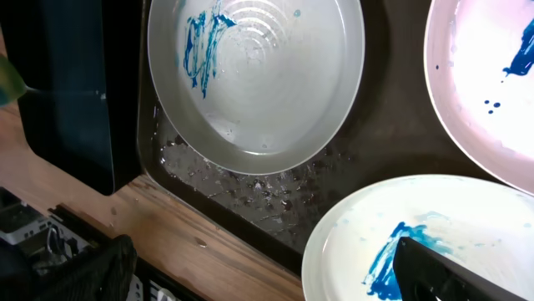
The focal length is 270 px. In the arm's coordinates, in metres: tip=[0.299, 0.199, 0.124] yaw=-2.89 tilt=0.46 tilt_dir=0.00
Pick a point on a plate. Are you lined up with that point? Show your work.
Plate: at (464, 214)
Spot straight below the gripper: (339, 147)
Offset right in the image ≈ 0.085 m
Offset up in the image ≈ -0.031 m
Image right, in the arm's axes = (cos(yaw), sin(yaw)) = (cos(-2.89), sin(-2.89)) = (-0.969, -0.249)
Image up, in the arm's axes = (-sin(yaw), cos(yaw)) = (0.249, -0.969)
Move = offset right × image right + offset up × image up = 0.085 × (-0.969, -0.249) + (-0.031) × (0.249, -0.969) = (-0.090, 0.009) m
New position = tip + move = (0.299, 0.199) + (-0.090, 0.009) = (0.209, 0.208) m
Distance to move = √((-0.090)² + 0.009²) = 0.090 m
Lined up (within 0.02 m)? 0.090 ≥ 0.02, so no
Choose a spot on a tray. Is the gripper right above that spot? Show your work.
Tray: at (392, 142)
Spot straight below the gripper: (339, 147)
Offset right in the image ≈ 0.036 m
Offset up in the image ≈ 0.008 m
Image right, in the arm's axes = (cos(yaw), sin(yaw)) = (cos(-2.89), sin(-2.89)) = (-0.969, -0.249)
Image up, in the arm's axes = (-sin(yaw), cos(yaw)) = (0.249, -0.969)
Move = offset right × image right + offset up × image up = 0.036 × (-0.969, -0.249) + 0.008 × (0.249, -0.969) = (-0.033, -0.017) m
New position = tip + move = (0.299, 0.199) + (-0.033, -0.017) = (0.266, 0.182) m
Distance to move = √((-0.033)² + (-0.017)²) = 0.037 m
Lined up (within 0.02 m)? 0.037 ≥ 0.02, so no
